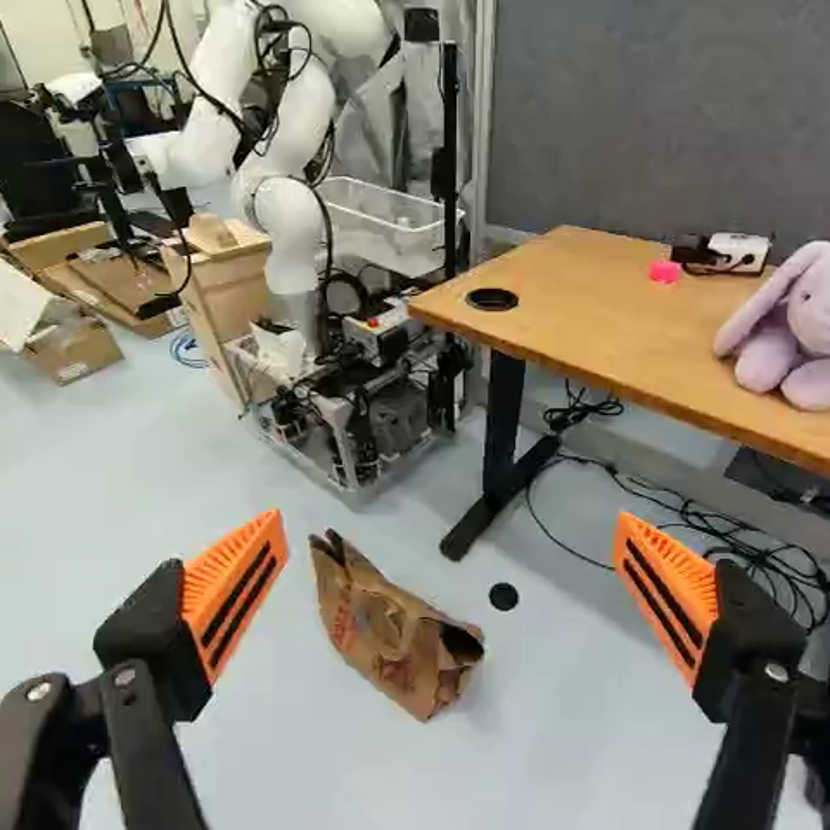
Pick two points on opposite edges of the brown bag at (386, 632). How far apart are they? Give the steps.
Physical size: about 35.0 cm
Edges: (315, 585), (464, 685)
Apparent size = sqrt((464 - 315)^2 + (685 - 585)^2) = 179 px
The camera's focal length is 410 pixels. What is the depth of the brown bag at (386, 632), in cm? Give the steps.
Depth = focal length * physical size / apparent size = 410 * 35.0 / 179 = 80.2 cm
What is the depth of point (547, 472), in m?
1.35
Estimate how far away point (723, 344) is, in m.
0.54
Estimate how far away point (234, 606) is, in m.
0.14
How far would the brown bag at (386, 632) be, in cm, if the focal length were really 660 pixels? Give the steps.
Depth = focal length * physical size / apparent size = 660 * 35.0 / 179 = 129.1 cm
